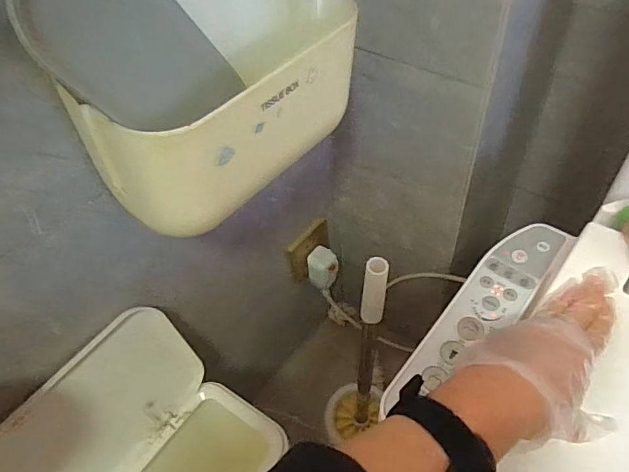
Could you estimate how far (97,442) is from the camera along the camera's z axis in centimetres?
50.2

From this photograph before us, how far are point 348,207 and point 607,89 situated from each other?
38.9cm

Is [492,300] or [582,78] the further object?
[582,78]

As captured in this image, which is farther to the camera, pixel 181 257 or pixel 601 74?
pixel 601 74

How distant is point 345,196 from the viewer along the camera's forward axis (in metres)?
0.744

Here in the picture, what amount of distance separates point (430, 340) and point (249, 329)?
0.398m

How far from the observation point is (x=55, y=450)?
1.553 feet

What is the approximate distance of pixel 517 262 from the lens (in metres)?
0.466

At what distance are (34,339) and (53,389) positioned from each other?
5.6 centimetres

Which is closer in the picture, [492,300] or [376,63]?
[492,300]

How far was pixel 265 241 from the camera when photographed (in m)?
0.673

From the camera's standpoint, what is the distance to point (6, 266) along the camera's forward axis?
0.383 meters

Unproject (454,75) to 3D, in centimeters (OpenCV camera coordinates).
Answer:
(14.4, -16.4, 48.5)

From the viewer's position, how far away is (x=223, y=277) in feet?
2.096

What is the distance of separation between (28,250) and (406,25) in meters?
0.412

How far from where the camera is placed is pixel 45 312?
1.422 feet

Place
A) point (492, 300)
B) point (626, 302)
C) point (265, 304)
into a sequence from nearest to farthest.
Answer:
1. point (626, 302)
2. point (492, 300)
3. point (265, 304)

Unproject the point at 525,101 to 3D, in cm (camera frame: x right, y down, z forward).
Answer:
(30.4, -19.3, 67.9)

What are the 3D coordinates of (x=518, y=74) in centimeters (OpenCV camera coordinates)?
(22.4, -17.7, 51.7)

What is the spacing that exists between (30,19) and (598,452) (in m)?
0.472

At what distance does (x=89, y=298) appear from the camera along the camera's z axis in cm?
46.0

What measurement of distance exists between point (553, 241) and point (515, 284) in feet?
0.207

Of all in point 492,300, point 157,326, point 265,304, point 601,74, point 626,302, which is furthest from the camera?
point 265,304
